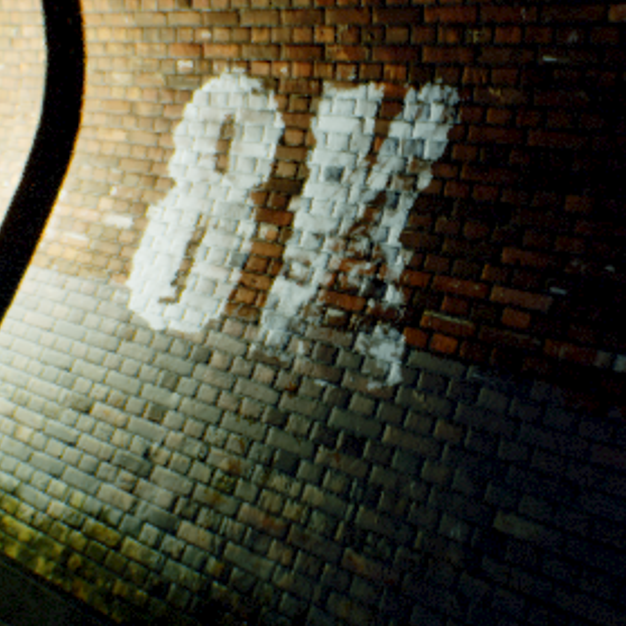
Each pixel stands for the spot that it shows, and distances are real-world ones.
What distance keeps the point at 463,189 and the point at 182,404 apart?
1887mm

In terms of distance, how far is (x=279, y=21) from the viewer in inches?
160

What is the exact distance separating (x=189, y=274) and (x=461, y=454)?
2.02 meters

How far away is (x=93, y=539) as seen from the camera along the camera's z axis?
13.5 feet

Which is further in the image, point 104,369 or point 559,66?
point 104,369

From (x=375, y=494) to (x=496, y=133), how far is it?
176 centimetres

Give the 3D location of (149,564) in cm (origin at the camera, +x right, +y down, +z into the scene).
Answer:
(-76, 123, 384)

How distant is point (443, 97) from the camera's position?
345 cm

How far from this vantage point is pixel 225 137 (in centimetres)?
442

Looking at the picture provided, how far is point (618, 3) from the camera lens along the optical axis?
9.22ft

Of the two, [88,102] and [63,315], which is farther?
[88,102]

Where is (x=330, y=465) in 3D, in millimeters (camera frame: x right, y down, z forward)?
(111, 705, 3414)

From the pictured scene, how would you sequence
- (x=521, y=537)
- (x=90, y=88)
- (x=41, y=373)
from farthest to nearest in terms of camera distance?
1. (x=90, y=88)
2. (x=41, y=373)
3. (x=521, y=537)

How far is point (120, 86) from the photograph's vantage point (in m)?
5.03

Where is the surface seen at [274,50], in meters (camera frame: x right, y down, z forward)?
(-0.19, -1.49, 4.12)

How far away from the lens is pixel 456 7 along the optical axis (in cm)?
332

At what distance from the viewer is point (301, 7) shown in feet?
12.9

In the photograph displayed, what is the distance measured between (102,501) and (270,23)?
2.76 metres

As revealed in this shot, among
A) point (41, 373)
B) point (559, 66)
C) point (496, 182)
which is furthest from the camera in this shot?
point (41, 373)

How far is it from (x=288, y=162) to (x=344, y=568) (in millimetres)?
2158

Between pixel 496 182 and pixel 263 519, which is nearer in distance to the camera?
pixel 496 182

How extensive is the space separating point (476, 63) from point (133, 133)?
2.51 metres

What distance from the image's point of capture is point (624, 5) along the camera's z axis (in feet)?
9.18
